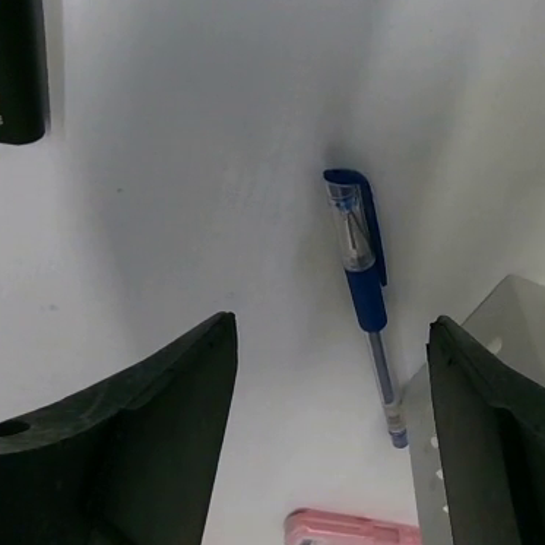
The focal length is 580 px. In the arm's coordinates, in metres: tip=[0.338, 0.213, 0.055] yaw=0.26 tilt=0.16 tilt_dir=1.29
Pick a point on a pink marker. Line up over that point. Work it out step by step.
Pink marker: at (313, 529)
Spot straight below the gripper: (324, 225)
Gap right in the picture ≈ -0.015 m
Gap up in the picture ≈ -0.201 m
Picture right, in the arm's axes = (cos(yaw), sin(yaw)) = (cos(0.26), sin(0.26)) = (0.966, 0.257)
Picture up, in the arm's axes = (-sin(yaw), cos(yaw)) = (-0.257, 0.966)
Move = gap right × picture right + gap up × picture up = -0.015 × (0.966, 0.257) + (-0.201) × (-0.257, 0.966) = (0.037, -0.198) m
Goal = tip + move = (0.338, 0.213) + (0.037, -0.198) = (0.375, 0.015) m
Length of the move = √(0.037² + (-0.198)²) = 0.201 m
Lined up to begin with (within 0.02 m)? 0.201 ≥ 0.02, so no
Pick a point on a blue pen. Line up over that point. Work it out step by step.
Blue pen: at (348, 189)
Spot straight below the gripper: (324, 225)
Gap right in the picture ≈ 0.008 m
Gap up in the picture ≈ 0.017 m
Picture right, in the arm's axes = (cos(yaw), sin(yaw)) = (cos(0.26), sin(0.26)) = (0.966, 0.257)
Picture up, in the arm's axes = (-sin(yaw), cos(yaw)) = (-0.257, 0.966)
Move = gap right × picture right + gap up × picture up = 0.008 × (0.966, 0.257) + 0.017 × (-0.257, 0.966) = (0.003, 0.018) m
Goal = tip + move = (0.338, 0.213) + (0.003, 0.018) = (0.341, 0.231) m
Length of the move = √(0.003² + 0.018²) = 0.018 m
Lined up to begin with (within 0.02 m)? 0.018 < 0.02, so yes
